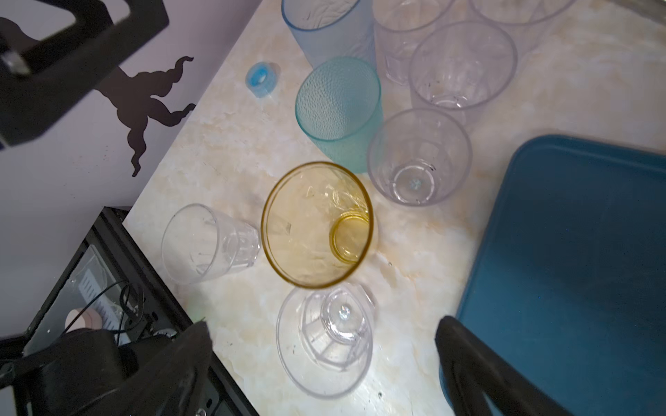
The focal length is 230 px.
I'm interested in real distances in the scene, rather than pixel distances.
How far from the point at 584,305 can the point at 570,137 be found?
0.144 m

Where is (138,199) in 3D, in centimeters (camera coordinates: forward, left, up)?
(43.5, 34.3, -0.4)

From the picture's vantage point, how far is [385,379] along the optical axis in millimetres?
244

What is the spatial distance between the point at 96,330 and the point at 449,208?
15.51 inches

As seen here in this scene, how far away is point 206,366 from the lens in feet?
0.305

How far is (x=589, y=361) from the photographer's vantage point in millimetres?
195

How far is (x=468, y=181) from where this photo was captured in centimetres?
25.7

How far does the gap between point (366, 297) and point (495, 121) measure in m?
0.236

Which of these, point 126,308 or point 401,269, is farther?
point 126,308

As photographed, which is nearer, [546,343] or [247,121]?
[546,343]

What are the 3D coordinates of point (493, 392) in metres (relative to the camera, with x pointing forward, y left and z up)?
(0.066, -0.048, -0.052)

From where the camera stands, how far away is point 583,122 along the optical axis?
235mm

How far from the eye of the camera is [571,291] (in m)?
0.207

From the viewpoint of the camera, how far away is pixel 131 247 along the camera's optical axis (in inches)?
16.24

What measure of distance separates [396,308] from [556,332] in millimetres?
134

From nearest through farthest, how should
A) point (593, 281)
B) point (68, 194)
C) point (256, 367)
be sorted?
point (593, 281) → point (256, 367) → point (68, 194)

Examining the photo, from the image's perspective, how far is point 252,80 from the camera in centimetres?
38.6
